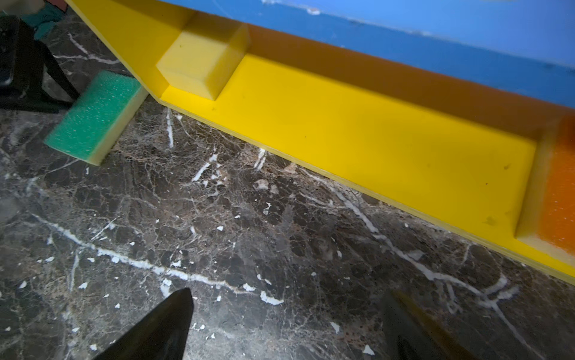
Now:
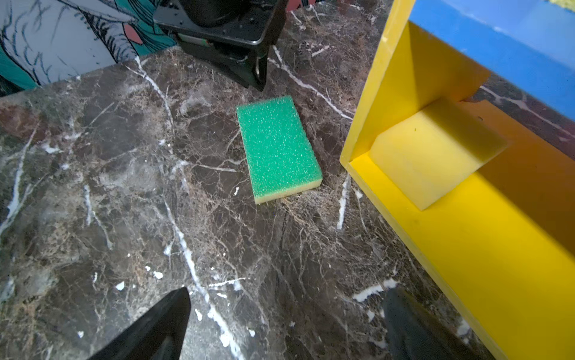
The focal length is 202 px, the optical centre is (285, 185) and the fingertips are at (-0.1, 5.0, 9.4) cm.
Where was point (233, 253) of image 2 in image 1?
[101, 209]
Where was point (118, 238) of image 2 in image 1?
[5, 260]
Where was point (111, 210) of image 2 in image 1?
out of view
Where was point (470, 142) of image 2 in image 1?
[218, 34]
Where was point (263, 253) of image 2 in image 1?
[123, 196]
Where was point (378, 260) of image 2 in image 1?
[203, 149]
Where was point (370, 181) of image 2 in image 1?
[178, 102]
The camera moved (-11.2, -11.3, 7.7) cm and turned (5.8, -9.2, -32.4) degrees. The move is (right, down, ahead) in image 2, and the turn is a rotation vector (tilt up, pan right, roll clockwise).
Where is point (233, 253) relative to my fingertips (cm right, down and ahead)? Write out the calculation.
In image 1: (101, 209)
Lens distortion: small
Without the rotation = (101, 209) rotated by (-5.8, 9.2, 32.4) degrees = (161, 143)
Disparity in y = 143 − 253 = -110 px
Pixels from centre = 143 − 185 = -42 px
Depth = (focal length × move down − pixels from centre × move ahead) / disparity = (202 × (-11.3) − (-42) × 7.7) / (-110) = (-2282.6 − (-323.4)) / (-110) = -1959.2 / (-110) = 17.8 cm
Right of the camera ≈ -4.5 cm
Down from the camera ≈ 5.5 cm
From the fingertips = (right, down, depth) − fingertips = (-4.5, 5.5, 17.8) − (-0.1, 5.0, 9.4) = (-4.4, 0.5, 8.4) cm
Would the fingertips close on that exact spot? no
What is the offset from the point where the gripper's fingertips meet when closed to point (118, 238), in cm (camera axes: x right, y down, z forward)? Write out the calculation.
In image 1: (5, 260)
Lens distortion: small
Without the rotation = (5, 260) rotated by (-5.8, 9.2, 32.4) degrees = (80, 139)
Disparity in y = 139 − 238 = -99 px
Pixels from centre = 139 − 185 = -46 px
Depth = (focal length × move down − pixels from centre × move ahead) / disparity = (202 × (-11.3) − (-46) × 7.7) / (-99) = (-2282.6 − (-354.2)) / (-99) = -1928.4 / (-99) = 19.5 cm
Right of the camera ≈ -16.2 cm
Down from the camera ≈ 4.7 cm
From the fingertips = (right, down, depth) − fingertips = (-16.2, 4.7, 19.5) − (-0.1, 5.0, 9.4) = (-16.1, -0.3, 10.1) cm
Would the fingertips close on that exact spot? no
